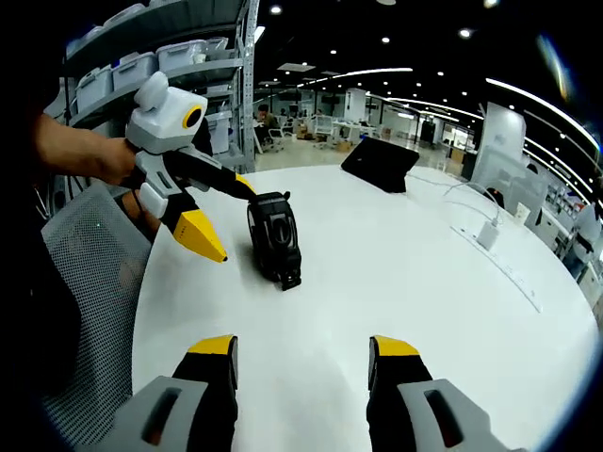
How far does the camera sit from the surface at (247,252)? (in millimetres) 269 mm
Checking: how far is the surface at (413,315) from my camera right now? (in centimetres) 18.9 cm
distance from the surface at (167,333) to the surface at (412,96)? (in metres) 6.444 m
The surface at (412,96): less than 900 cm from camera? Yes
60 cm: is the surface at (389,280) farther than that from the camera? No
